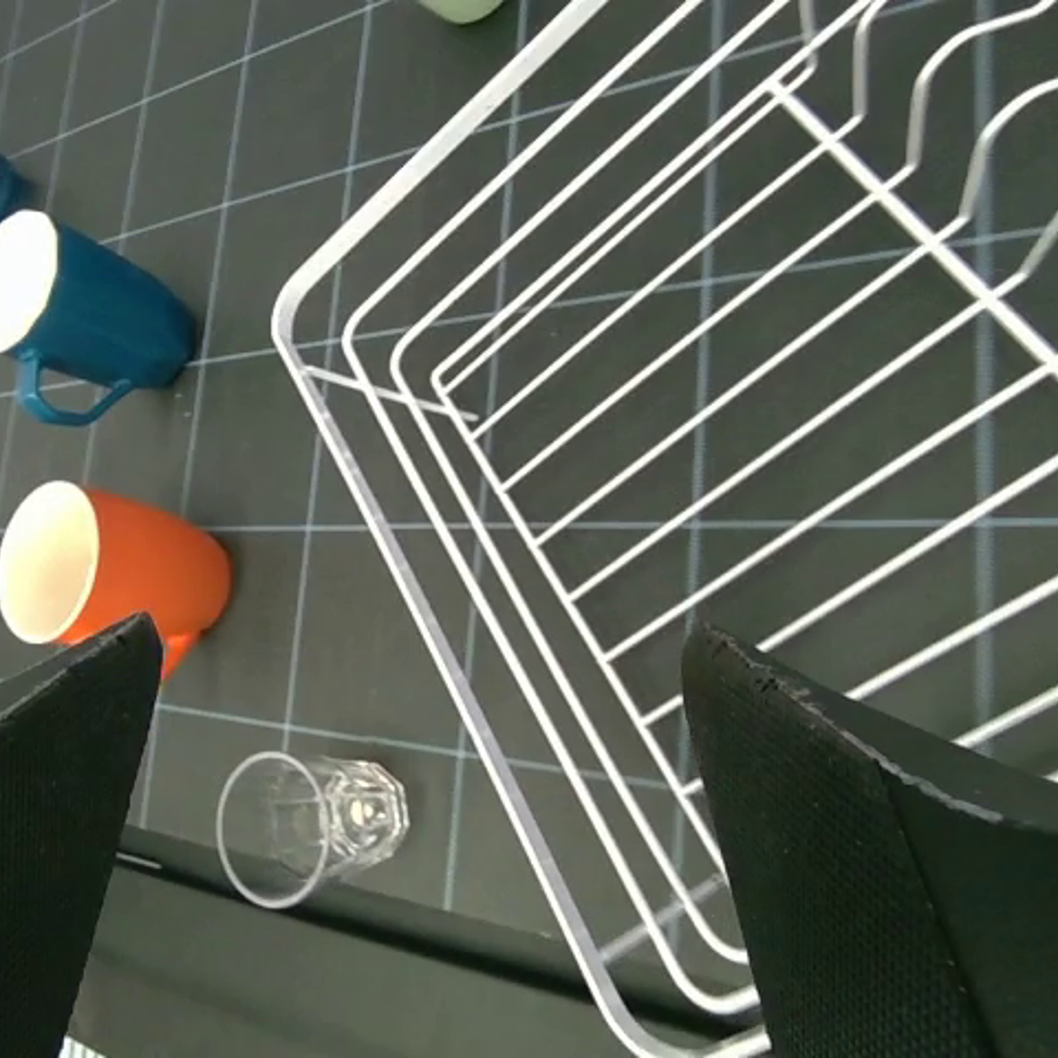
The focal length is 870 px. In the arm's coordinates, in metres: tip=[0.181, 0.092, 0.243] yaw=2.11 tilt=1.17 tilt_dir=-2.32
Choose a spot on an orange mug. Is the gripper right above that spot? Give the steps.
Orange mug: at (60, 567)
Where the gripper would land: (745, 680)
Offset right in the image ≈ -0.338 m
Offset up in the image ≈ 0.064 m
Image right, in the arm's axes = (cos(yaw), sin(yaw)) = (cos(2.11), sin(2.11)) = (-0.513, 0.858)
Image up, in the arm's axes = (-sin(yaw), cos(yaw)) = (-0.858, -0.513)
Move = offset right * image right + offset up * image up = -0.338 * (-0.513, 0.858) + 0.064 * (-0.858, -0.513) = (0.118, -0.323) m
New position = tip + move = (0.181, 0.092) + (0.118, -0.323) = (0.299, -0.231) m
Distance to move = sqrt(0.118^2 + (-0.323)^2) = 0.344 m
Lined up (within 0.02 m)? 0.344 >= 0.02, so no
